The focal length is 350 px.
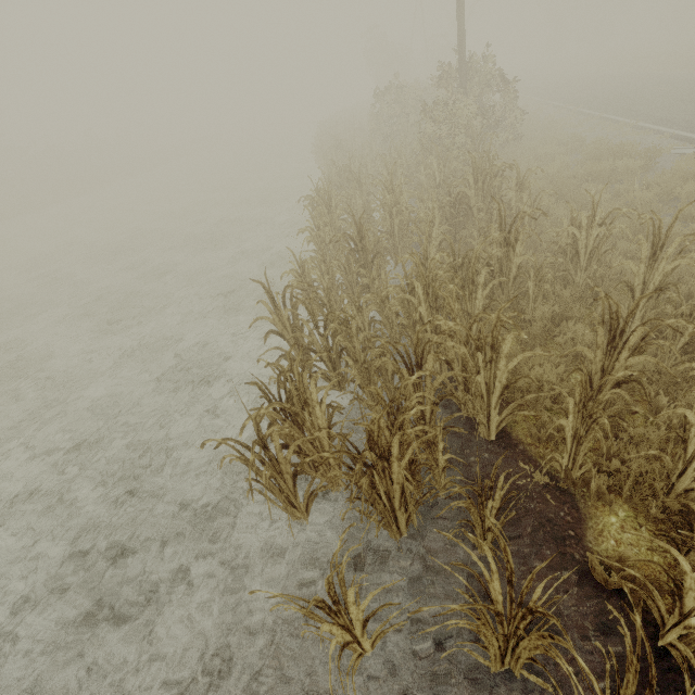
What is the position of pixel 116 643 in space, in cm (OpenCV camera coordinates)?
(-229, 293, 345)

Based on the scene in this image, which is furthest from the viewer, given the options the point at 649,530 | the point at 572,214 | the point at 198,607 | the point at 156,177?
the point at 156,177

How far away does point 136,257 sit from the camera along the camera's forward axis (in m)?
14.3

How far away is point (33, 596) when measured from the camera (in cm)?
399

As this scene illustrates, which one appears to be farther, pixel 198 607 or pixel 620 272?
pixel 620 272

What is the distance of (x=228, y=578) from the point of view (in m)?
3.70

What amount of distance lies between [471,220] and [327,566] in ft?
24.9

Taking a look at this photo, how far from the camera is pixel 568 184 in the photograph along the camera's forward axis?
9211 millimetres

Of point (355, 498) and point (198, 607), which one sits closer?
point (355, 498)

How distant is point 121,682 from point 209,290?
28.1ft

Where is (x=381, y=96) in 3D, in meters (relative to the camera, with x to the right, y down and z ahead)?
(1.70, -12.47, 17.23)

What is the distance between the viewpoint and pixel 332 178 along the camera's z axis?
1252 centimetres

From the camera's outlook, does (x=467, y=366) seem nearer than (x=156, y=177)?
Yes

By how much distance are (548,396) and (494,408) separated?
0.67 m

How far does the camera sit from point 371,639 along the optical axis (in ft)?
8.87

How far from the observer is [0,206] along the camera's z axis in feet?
112

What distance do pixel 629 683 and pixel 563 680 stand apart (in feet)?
3.18

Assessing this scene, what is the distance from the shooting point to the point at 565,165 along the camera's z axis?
1032 centimetres

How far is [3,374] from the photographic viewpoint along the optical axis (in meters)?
8.50

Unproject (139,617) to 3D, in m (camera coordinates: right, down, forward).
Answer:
(-2.15, 2.79, 3.59)

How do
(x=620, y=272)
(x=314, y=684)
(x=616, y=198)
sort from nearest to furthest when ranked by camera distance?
(x=314, y=684) < (x=620, y=272) < (x=616, y=198)
